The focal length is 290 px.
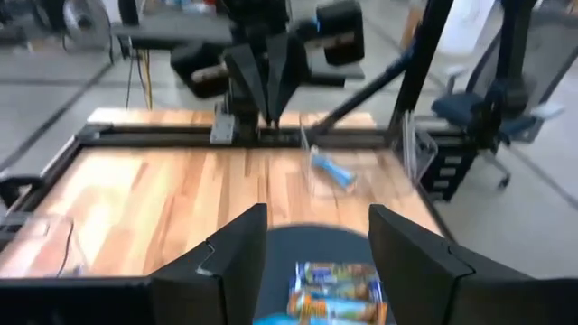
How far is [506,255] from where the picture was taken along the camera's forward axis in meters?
1.50

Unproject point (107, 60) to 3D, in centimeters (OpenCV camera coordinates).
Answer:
(-199.2, -114.2, 314.4)

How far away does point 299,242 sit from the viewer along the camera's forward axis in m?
0.49

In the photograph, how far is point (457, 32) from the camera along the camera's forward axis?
3.39 m

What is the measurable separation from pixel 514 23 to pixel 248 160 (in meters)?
0.67

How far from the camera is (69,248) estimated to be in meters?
0.45

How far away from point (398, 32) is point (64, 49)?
409.4cm

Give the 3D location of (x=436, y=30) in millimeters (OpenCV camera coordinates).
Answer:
(273, -254, 546)

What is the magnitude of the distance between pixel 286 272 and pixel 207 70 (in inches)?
12.14

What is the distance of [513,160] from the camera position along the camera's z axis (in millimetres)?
2169

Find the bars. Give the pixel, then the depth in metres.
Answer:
[339,289], 0.407 metres

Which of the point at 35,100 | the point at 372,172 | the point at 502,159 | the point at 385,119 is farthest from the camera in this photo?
the point at 35,100

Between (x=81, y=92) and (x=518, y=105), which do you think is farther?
(x=81, y=92)

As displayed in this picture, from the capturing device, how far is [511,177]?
2013mm

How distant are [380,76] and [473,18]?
3580 millimetres

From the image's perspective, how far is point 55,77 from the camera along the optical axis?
2742 mm

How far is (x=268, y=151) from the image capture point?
689 millimetres

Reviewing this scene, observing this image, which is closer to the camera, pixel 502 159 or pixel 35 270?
pixel 35 270
